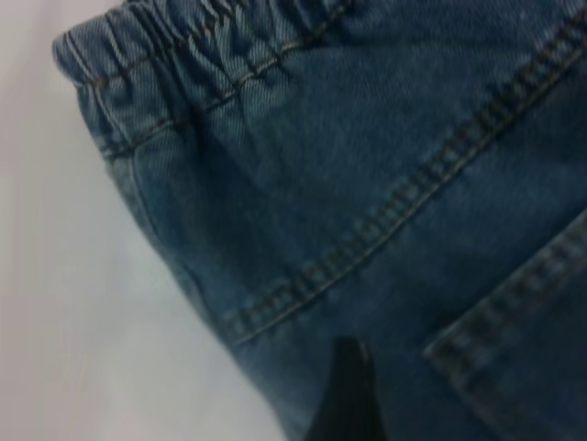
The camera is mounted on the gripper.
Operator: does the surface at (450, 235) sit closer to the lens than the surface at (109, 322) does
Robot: yes
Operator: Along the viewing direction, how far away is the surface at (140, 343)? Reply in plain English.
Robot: The camera depth at the surface at (140, 343) is 26.4 centimetres.
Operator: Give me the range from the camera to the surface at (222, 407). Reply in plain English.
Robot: The range from the camera to the surface at (222, 407) is 25.4 centimetres.
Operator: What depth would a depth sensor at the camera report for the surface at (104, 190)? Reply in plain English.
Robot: In this image, the depth of the surface at (104, 190) is roughly 26.2 centimetres.
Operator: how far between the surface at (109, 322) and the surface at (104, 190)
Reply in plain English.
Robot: The distance separating the surface at (109, 322) and the surface at (104, 190) is roughly 6.3 centimetres.
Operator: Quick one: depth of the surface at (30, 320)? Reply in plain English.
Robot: From the lens, the surface at (30, 320) is about 28.6 centimetres away.
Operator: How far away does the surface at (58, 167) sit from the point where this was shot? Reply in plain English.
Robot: The camera is separated from the surface at (58, 167) by 26.9 centimetres.
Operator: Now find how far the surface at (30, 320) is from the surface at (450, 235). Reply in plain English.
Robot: The surface at (450, 235) and the surface at (30, 320) sit about 21.3 centimetres from each other.
